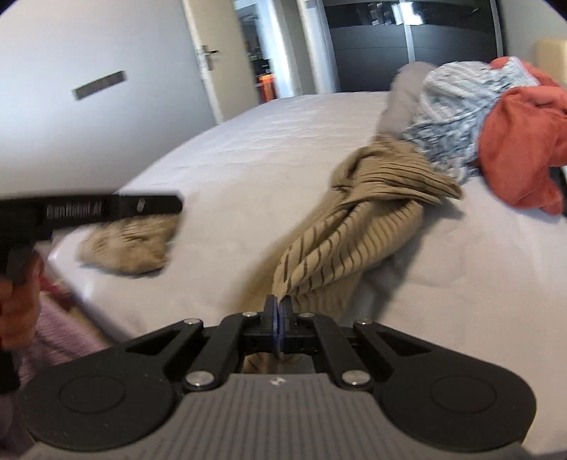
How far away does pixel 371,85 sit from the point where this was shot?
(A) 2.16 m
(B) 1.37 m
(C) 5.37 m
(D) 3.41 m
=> A
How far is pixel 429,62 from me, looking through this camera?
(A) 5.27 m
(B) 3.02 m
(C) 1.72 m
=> C
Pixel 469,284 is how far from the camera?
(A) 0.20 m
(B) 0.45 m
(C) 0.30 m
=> C
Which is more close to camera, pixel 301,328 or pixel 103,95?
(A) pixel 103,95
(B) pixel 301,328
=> B
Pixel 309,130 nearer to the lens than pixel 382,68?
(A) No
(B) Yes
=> B
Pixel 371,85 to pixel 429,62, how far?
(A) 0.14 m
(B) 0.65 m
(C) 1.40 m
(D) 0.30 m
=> B
